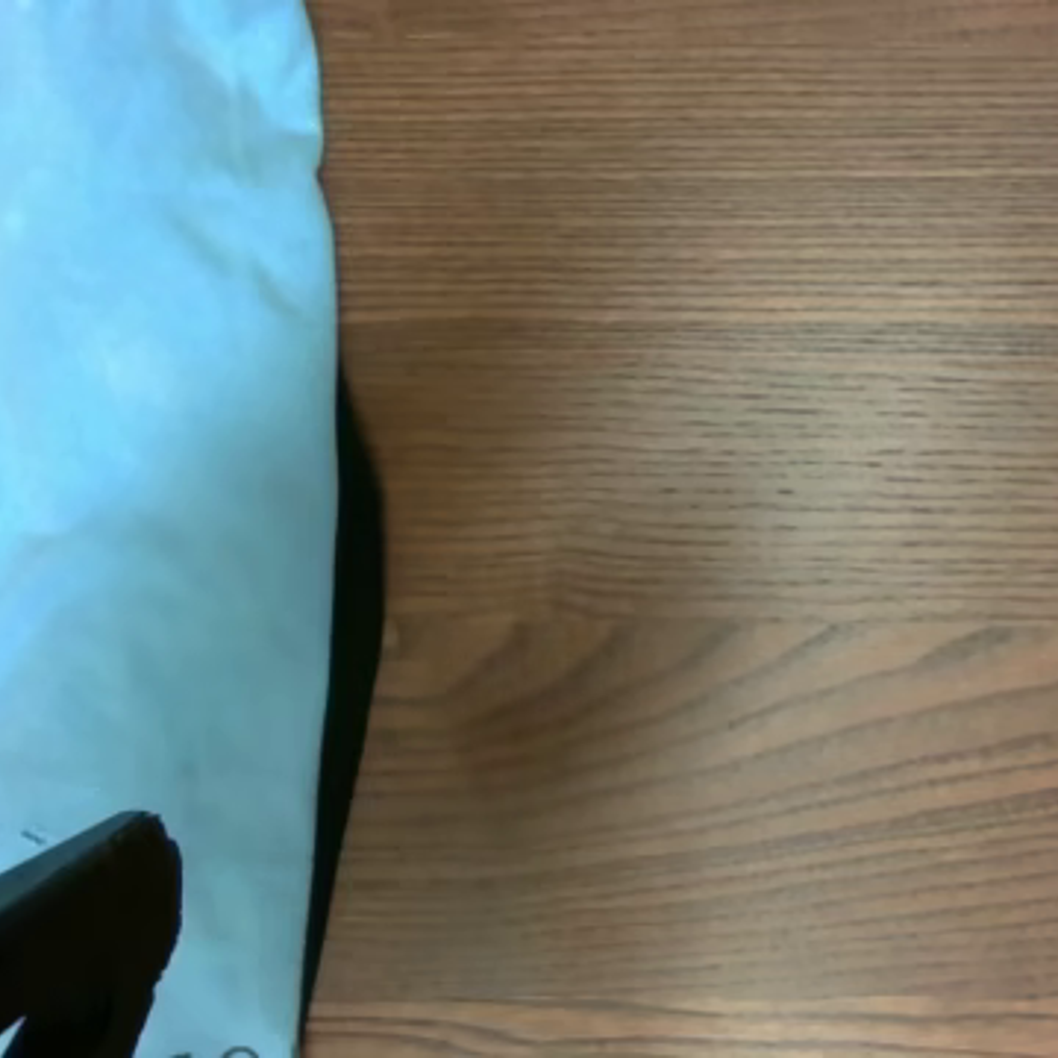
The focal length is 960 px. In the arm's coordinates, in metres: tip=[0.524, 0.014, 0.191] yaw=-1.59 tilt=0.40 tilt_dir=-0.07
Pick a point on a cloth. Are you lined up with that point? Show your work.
Cloth: at (19, 248)
Where the gripper would land: (621, 607)
Gap right in the image: about -0.160 m
Gap up in the image: about 0.100 m
Image right, in the arm's axes = (cos(yaw), sin(yaw)) = (cos(-1.59), sin(-1.59)) = (-0.019, -1.000)
Image up, in the arm's axes = (-sin(yaw), cos(yaw)) = (1.000, -0.019)
Move = gap right * image right + gap up * image up = -0.160 * (-0.019, -1.000) + 0.100 * (1.000, -0.019) = (0.103, 0.158) m
Goal = tip + move = (0.524, 0.014) + (0.103, 0.158) = (0.627, 0.172) m
Distance to move = sqrt(0.103^2 + 0.158^2) = 0.189 m
Lined up (within 0.02 m)? 0.189 >= 0.02, so no
